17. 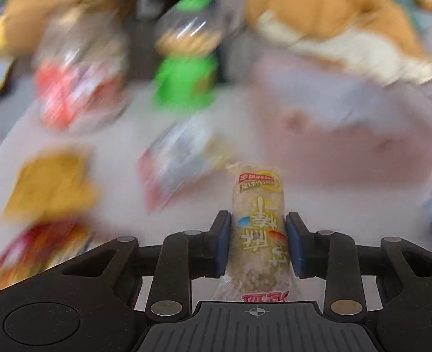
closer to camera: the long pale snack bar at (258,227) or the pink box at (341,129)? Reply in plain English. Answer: the long pale snack bar
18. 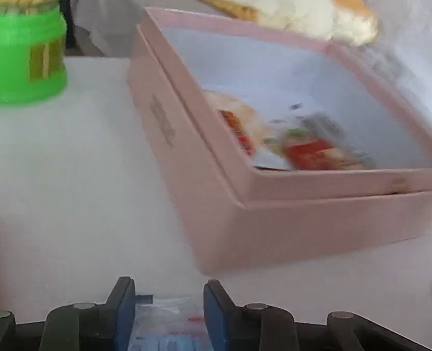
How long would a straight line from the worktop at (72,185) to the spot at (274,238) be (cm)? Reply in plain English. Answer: I'd say 11.4 centimeters.
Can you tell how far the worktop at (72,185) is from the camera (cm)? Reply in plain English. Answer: The depth is 21.0 centimeters.
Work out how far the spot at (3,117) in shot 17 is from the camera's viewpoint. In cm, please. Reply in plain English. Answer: It's roughly 57.8 centimeters from the lens.
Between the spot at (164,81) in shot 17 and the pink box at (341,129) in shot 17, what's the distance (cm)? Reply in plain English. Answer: It comes to 24.9 centimeters.
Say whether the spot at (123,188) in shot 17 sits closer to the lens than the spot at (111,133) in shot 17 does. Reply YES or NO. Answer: YES
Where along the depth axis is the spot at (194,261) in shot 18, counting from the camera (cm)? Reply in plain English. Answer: Its depth is about 19.7 centimeters.
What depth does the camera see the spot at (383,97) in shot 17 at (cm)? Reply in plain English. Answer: Around 39.9 centimeters.
